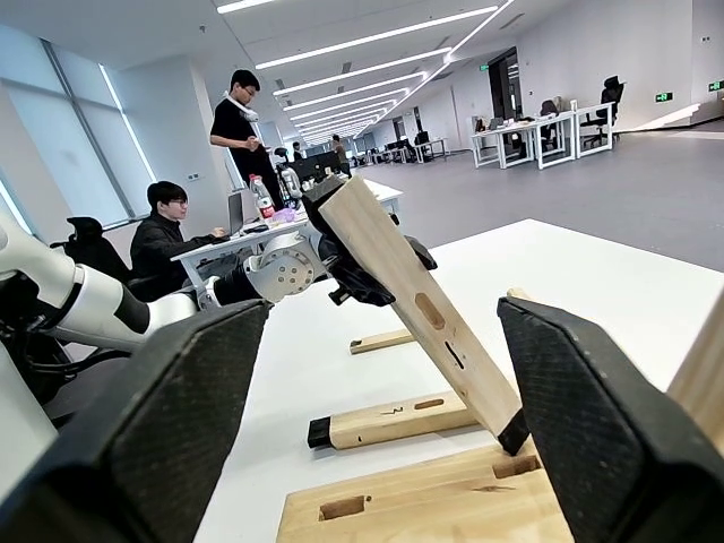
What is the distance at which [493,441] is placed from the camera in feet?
1.04

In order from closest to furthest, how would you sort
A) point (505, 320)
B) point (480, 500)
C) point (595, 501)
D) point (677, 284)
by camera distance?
point (595, 501) < point (505, 320) < point (480, 500) < point (677, 284)

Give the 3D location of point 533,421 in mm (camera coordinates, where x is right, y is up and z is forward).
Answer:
(38, -32, 82)

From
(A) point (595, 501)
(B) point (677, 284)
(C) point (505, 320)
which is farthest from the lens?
(B) point (677, 284)

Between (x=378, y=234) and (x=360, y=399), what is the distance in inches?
10.08

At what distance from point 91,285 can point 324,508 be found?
0.29 m

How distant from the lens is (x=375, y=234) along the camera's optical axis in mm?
238

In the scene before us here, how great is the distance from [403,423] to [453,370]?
0.381 feet

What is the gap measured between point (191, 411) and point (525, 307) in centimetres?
7.9

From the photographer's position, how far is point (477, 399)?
25.9cm

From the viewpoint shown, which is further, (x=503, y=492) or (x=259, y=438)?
(x=259, y=438)

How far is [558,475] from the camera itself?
72 millimetres

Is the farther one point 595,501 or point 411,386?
point 411,386

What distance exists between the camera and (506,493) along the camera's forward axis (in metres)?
0.24

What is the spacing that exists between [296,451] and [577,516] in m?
0.35

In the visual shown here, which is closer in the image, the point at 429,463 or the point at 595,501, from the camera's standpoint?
the point at 595,501

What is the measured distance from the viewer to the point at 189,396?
0.07 meters

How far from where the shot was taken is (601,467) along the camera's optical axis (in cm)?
5.8

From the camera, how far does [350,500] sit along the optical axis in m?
0.28

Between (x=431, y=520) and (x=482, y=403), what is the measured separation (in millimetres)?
88

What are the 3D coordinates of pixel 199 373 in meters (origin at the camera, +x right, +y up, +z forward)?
(-0.035, -0.017, 0.069)

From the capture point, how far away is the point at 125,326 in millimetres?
348

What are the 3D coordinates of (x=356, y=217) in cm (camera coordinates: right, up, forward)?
(-1.3, 4.9, 23.5)
